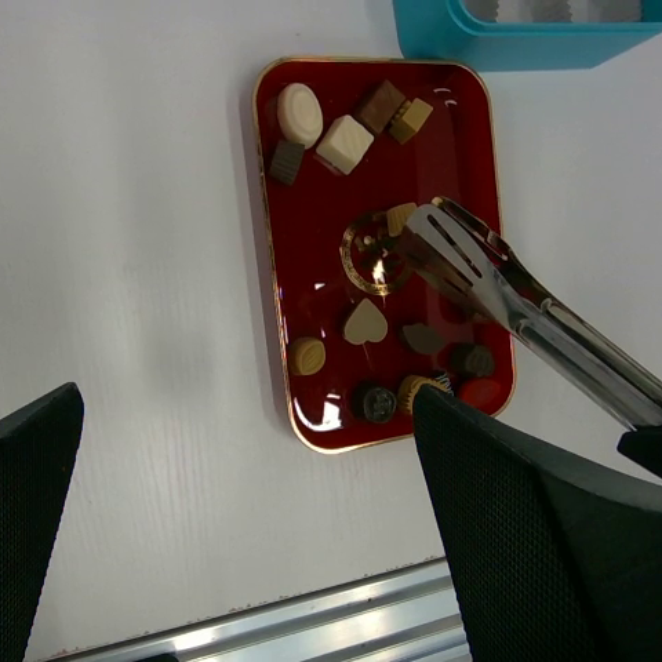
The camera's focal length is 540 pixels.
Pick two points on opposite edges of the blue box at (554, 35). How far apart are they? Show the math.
True size ~ 17.5 cm
Edges: (399, 35), (654, 35)
Apparent size = 654 - 399 = 255 px
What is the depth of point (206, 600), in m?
0.33
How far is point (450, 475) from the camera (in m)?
0.12
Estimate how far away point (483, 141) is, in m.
0.36
